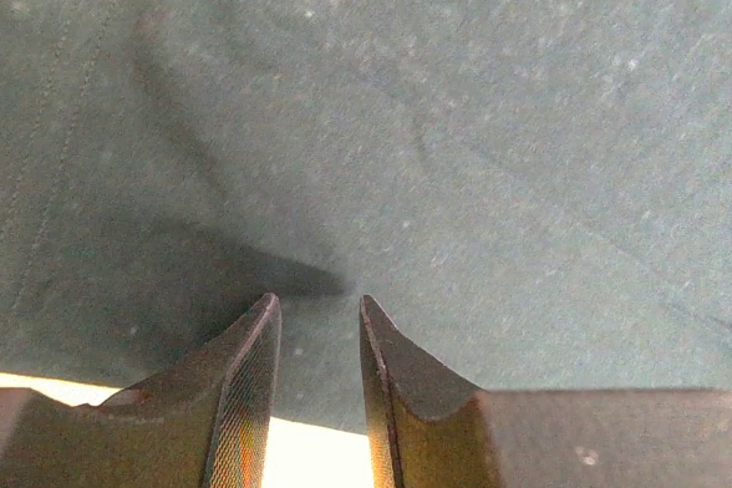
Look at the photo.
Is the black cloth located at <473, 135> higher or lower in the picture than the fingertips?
higher
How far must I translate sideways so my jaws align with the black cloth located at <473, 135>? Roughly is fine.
right by 2 inches
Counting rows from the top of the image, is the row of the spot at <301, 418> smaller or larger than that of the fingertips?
larger
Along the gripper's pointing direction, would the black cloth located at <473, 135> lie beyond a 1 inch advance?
yes
